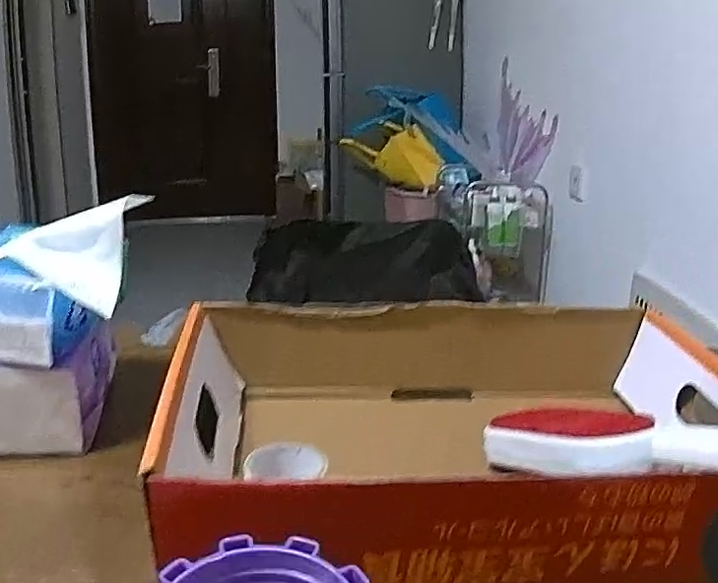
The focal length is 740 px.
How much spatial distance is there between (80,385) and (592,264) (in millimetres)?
1584

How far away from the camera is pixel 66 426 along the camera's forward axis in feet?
1.375

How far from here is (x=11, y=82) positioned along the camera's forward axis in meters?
3.212

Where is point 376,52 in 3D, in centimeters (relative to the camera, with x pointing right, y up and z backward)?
(9.3, 98.9, -293.7)

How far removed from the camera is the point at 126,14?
4327 millimetres

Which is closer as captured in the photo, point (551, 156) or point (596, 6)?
point (596, 6)

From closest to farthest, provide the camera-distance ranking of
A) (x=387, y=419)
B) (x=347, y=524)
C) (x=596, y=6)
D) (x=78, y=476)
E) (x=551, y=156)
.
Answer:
(x=347, y=524) → (x=78, y=476) → (x=387, y=419) → (x=596, y=6) → (x=551, y=156)

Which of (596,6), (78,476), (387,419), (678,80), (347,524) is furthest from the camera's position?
(596,6)

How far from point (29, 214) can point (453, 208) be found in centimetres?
229.2

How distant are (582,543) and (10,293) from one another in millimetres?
333

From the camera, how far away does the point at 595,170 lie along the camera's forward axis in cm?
178.5

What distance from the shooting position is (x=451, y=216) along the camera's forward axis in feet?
7.153

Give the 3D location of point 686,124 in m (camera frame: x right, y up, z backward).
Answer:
(0.653, 0.355, -1.347)

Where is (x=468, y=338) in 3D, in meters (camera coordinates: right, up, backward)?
(0.077, -0.031, -0.515)

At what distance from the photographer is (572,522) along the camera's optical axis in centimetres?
29.7

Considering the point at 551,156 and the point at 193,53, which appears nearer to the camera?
the point at 551,156

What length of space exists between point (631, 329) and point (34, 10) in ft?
13.017

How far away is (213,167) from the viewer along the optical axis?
4.685 metres

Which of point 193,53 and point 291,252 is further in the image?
point 193,53

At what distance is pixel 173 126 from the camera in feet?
15.005

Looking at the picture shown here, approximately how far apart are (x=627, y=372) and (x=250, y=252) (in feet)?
11.523

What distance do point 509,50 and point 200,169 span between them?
2.749m

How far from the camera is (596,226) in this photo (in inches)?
70.24
